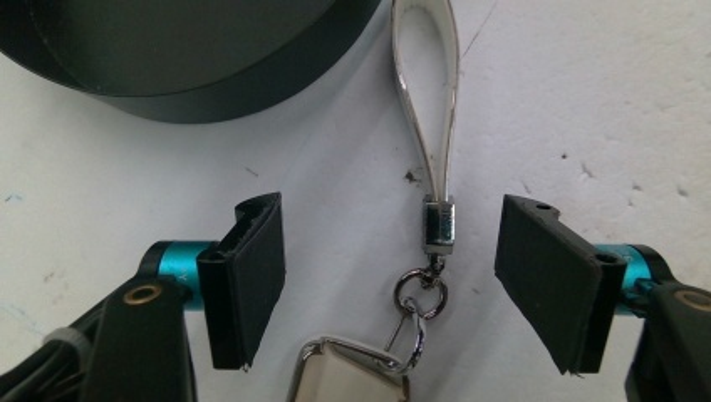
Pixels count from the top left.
### Which has the larger depth value, the surface at column 433, row 129 or the surface at column 269, row 57? Answer in JSON.
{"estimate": "surface at column 433, row 129"}

### Tell me the distance from the viewpoint to the surface at column 354, row 129. Report lengths in cm. Answer in JSON.
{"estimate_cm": 13.2}

### The surface at column 525, row 44 is how far from the camera? Report lengths in cm. Answer in JSON.
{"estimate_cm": 12.9}

### Out of the surface at column 56, row 24 and the surface at column 202, row 386, which one is the farther away? Answer in JSON.
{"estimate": "surface at column 56, row 24"}

### Distance from the surface at column 433, row 129 to the surface at column 202, row 386? Report lengths in cm. Answer in JSON.
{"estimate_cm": 11.7}

### Tell me the distance between the surface at column 269, row 57 and the surface at column 525, row 44. Report lengths in cm. Answer in JSON.
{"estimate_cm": 9.0}

